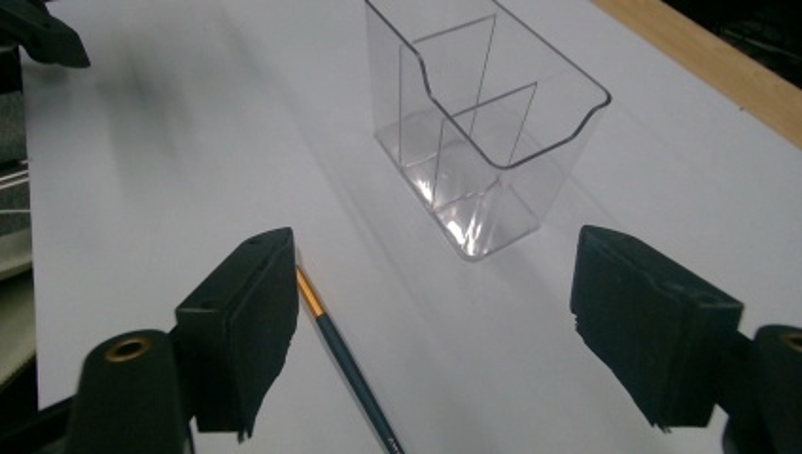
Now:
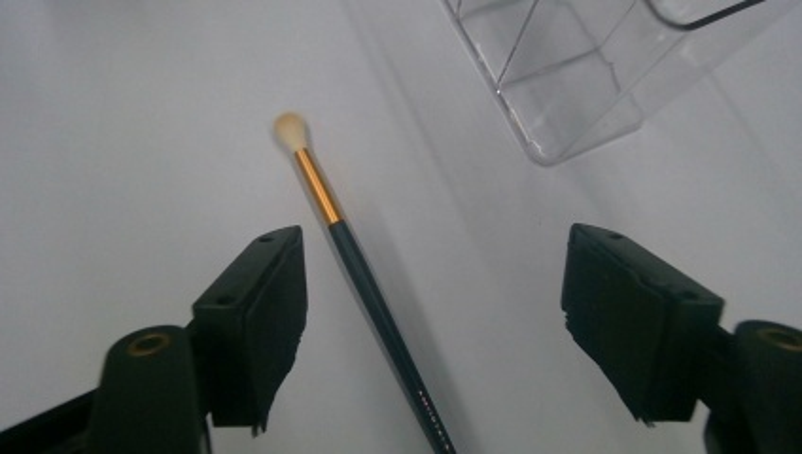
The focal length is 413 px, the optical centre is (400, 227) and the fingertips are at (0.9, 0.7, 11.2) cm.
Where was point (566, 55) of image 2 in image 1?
[480, 185]
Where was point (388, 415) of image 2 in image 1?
out of view
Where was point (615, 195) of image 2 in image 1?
[529, 278]
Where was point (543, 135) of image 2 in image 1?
[468, 240]
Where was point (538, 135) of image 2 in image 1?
[465, 241]
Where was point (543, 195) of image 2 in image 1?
[475, 283]
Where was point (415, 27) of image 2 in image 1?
[371, 177]
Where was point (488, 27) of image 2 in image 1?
[422, 173]
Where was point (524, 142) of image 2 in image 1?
[456, 246]
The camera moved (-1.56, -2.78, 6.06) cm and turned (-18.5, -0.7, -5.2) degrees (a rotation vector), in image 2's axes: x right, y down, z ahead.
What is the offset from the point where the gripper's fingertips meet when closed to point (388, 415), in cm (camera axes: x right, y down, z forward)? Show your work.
Same point in image 1: out of view, so can't triangulate
Depth ≈ 15.6 cm
Right of the camera = (x − centre x) × depth / focal length = (388 − 400) × 15.6 / 413 = -0.5 cm
Down from the camera = (y − centre y) × depth / focal length = (415 − 227) × 15.6 / 413 = 7.1 cm
Offset = (right, down, depth) − fingertips = (-0.5, 7.1, 15.6) − (0.9, 0.7, 11.2) = (-1.4, 6.4, 4.4) cm
Between the fingers? no
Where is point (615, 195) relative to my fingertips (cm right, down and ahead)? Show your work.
Same point in image 1: (529, 278)
Lens distortion: small
Corrected for the turn = (529, 278) rotated by (18.5, 0.7, 5.2) degrees = (537, 155)
Disparity in x = 537 − 615 = -78 px
Pixels from centre = 537 − 400 = 137 px
Depth = (focal length × move right − pixels from centre × move ahead) / disparity = (413 × (-1.56) − 137 × 6.06) / (-78) = (-644.28 − 830.22) / (-78) = -1474.5 / (-78) = 18.9 cm
Right of the camera = (x − centre x) × depth / focal length = (615 − 400) × 18.9 / 413 = 9.8 cm
Down from the camera = (y − centre y) × depth / focal length = (195 − 227) × 18.9 / 413 = -1.5 cm
Offset = (right, down, depth) − fingertips = (9.8, -1.5, 18.9) − (0.9, 0.7, 11.2) = (8.9, -2.2, 7.7) cm
Between the fingers? no
